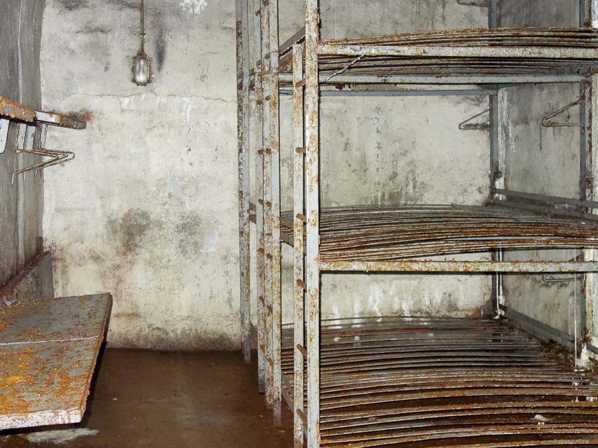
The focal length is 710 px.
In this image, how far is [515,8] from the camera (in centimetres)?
583

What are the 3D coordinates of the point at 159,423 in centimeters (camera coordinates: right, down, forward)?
(-91, 129, 461)

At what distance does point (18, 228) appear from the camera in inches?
184

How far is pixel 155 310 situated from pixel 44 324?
2.62 meters

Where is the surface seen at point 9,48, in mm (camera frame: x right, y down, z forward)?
(-1874, -1135, 4386)

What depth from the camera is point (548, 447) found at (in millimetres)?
3765

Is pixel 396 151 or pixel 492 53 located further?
pixel 396 151

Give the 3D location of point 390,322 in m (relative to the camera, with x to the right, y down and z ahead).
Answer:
(0.75, 0.81, 6.11)

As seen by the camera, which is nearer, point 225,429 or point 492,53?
point 492,53

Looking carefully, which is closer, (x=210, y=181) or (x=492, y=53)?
(x=492, y=53)

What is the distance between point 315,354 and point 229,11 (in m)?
3.43

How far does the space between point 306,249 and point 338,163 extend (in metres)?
2.59

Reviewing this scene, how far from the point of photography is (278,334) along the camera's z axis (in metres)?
4.57

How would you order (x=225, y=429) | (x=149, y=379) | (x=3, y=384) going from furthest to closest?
(x=149, y=379) → (x=225, y=429) → (x=3, y=384)

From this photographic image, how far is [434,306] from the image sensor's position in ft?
20.9

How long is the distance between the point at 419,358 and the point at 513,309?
141 cm

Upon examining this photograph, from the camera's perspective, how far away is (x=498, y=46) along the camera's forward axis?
346 cm

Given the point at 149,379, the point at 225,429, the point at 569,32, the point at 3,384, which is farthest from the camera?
the point at 149,379

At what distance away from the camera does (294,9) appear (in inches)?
229

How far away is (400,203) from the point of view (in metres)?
6.18

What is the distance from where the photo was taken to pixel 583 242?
3.71m

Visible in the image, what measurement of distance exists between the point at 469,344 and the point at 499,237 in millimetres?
1730

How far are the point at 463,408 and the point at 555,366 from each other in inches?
44.0
